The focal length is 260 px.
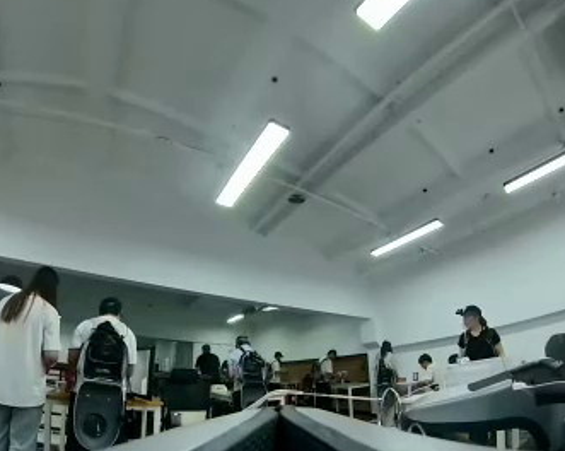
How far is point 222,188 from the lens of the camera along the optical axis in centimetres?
269.3

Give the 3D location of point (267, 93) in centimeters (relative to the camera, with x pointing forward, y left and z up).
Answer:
(273.3, 15.4, 142.9)

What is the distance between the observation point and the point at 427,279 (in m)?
4.56

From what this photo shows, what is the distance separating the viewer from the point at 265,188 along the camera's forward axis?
3.83 m

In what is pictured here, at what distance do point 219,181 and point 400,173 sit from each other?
2.55 metres

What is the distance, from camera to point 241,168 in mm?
2449

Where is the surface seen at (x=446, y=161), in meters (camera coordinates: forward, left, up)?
(3.151, -2.129, 0.913)

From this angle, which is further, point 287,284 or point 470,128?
point 287,284

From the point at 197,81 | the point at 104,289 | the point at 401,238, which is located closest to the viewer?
the point at 197,81

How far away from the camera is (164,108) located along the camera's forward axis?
2766 mm

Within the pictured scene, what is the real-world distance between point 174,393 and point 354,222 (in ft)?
12.33

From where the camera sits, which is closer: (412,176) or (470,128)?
(470,128)

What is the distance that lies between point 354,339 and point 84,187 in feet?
18.22

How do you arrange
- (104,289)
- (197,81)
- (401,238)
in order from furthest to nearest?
(104,289)
(401,238)
(197,81)

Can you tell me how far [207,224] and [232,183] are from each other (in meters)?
1.54

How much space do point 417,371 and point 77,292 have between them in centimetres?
695.1

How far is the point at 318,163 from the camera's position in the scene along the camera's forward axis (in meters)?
3.22

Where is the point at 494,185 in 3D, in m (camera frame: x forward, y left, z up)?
(3.373, -3.165, 0.745)

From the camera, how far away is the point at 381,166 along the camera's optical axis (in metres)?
3.44

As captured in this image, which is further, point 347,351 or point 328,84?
point 347,351

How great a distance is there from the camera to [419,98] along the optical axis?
249.0 centimetres

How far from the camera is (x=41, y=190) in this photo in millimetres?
2710

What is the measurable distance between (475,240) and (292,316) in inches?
164.58
